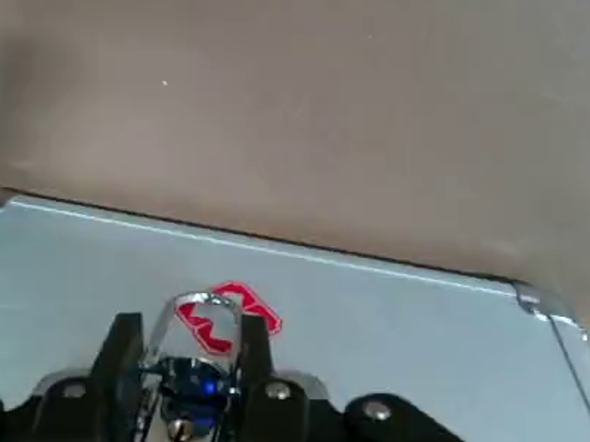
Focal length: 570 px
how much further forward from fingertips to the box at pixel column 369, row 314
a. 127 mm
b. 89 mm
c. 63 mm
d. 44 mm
d. 44 mm

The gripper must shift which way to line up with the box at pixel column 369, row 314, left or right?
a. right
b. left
a. right

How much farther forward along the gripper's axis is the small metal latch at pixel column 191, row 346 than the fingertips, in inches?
0.8 in

